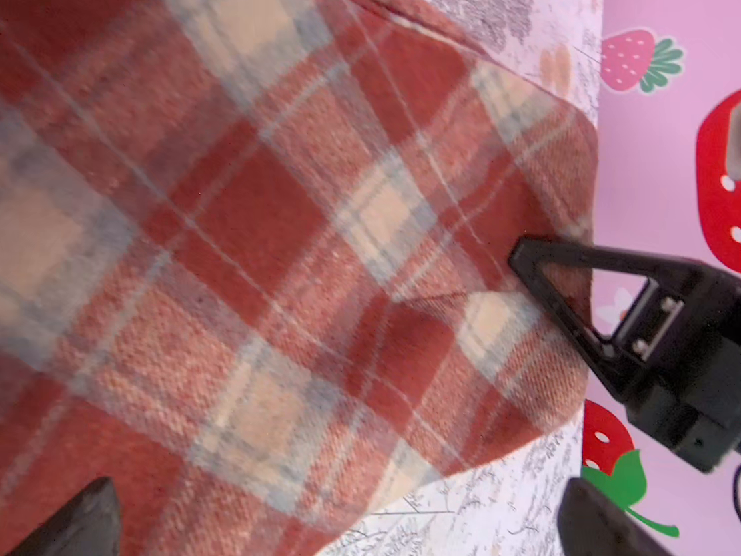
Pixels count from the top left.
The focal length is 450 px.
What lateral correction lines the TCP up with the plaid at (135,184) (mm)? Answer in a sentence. The arm's lateral step to align the jaws with the plaid at (135,184) is 58 millimetres left.
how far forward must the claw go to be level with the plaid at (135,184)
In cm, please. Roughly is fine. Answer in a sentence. The axial distance from the jaws to the plaid at (135,184) is 6 centimetres.
